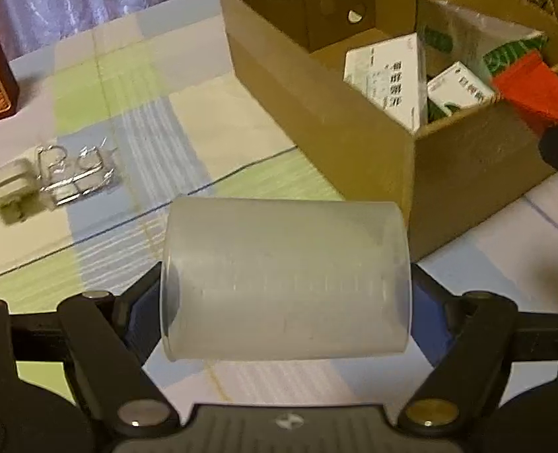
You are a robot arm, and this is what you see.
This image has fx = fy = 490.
What's the camera's distance to the spot at pixel (91, 365) in meters? Leave out the unit.
=> 0.077
What's the camera's distance to the spot at pixel (115, 205) in meters? Leave out the unit.
=> 0.449
What's the camera's distance to the spot at pixel (473, 240) in meters? Leave out the unit.
=> 0.373
What's the camera's distance to the spot at pixel (208, 115) in meters? Leave out the unit.
=> 0.523
